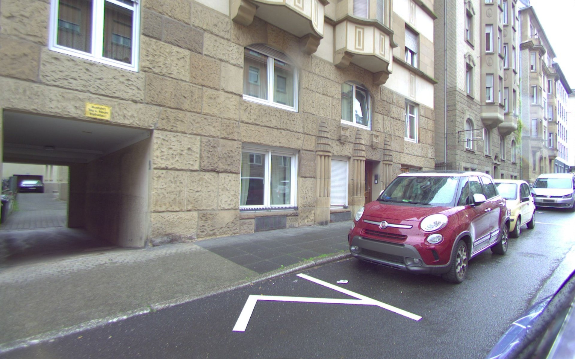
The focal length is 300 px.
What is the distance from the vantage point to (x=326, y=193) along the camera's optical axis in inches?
358

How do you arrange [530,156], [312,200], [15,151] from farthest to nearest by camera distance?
[530,156] > [15,151] > [312,200]

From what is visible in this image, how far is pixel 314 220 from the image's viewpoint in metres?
8.92

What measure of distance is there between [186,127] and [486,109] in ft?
67.0

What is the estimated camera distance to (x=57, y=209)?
1846cm

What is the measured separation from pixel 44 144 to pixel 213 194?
6.06 meters

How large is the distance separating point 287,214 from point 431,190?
3.72m

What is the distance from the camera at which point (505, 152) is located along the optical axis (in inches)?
922

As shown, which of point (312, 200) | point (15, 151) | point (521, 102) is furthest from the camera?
point (521, 102)

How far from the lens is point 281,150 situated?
8.38m

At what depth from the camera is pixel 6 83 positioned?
454cm

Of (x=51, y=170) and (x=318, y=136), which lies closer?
(x=318, y=136)

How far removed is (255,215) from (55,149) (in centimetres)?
682

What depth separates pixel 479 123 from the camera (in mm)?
18932

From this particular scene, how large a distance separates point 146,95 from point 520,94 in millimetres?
31917

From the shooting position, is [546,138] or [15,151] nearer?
[15,151]

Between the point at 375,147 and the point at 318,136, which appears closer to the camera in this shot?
the point at 318,136

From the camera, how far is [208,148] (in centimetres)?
671

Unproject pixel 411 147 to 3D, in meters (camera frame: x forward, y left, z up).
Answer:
(12.97, -5.57, 1.19)

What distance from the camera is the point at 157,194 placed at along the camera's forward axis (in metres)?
6.00

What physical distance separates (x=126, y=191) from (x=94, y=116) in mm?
2660

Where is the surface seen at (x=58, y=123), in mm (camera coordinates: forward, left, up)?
(5757, 4364, 988)

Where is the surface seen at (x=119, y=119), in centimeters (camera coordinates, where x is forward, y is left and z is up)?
(554, 307, 102)
